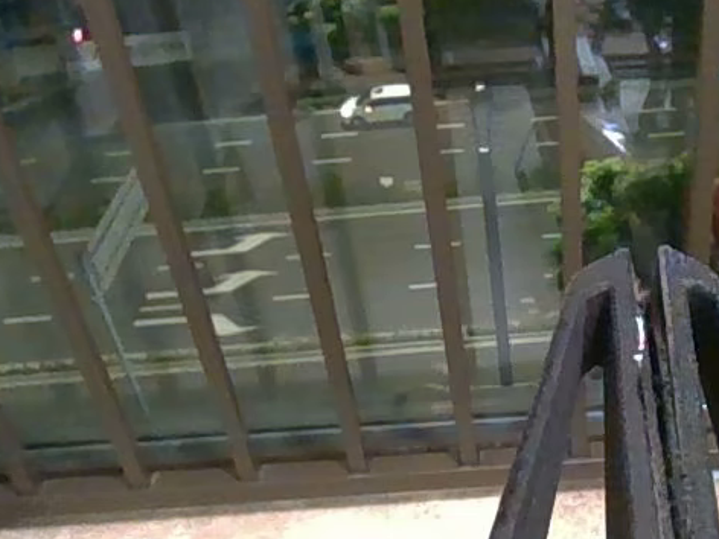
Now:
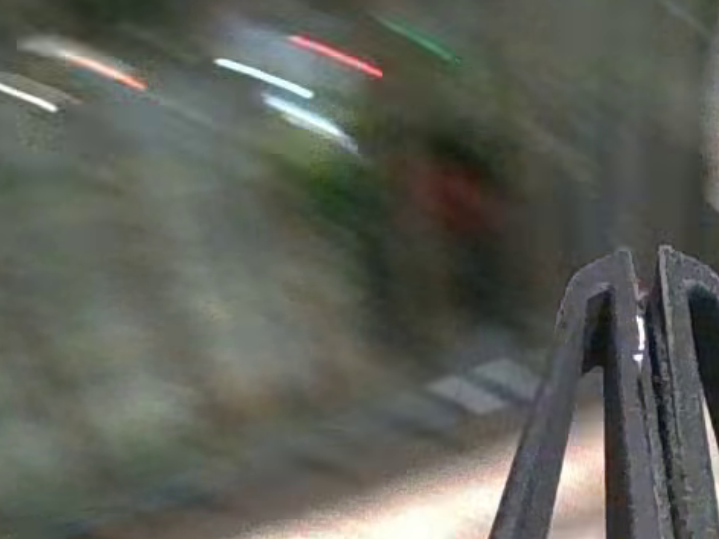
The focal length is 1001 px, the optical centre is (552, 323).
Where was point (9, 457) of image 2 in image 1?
[271, 344]
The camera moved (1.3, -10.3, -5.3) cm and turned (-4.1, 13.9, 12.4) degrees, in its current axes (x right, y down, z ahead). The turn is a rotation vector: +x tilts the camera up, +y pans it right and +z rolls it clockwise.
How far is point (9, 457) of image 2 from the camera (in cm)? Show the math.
Same point in image 1: (271, 344)
Lens distortion: small
Corrected for the turn = (271, 344) rotated by (4.1, -13.9, -12.4) degrees = (-9, 365)
Parallax in y = 365 - 457 = -92 px
Pixels from centre = 365 - 323 = 42 px
Depth = (focal length * move down - pixels from centre * move ahead) / parallax = (1001 * (-10.3) - 42 * (-5.3)) / (-92) = (-10310.3 - (-222.6)) / (-92) = -10087.7 / (-92) = 109.6 cm
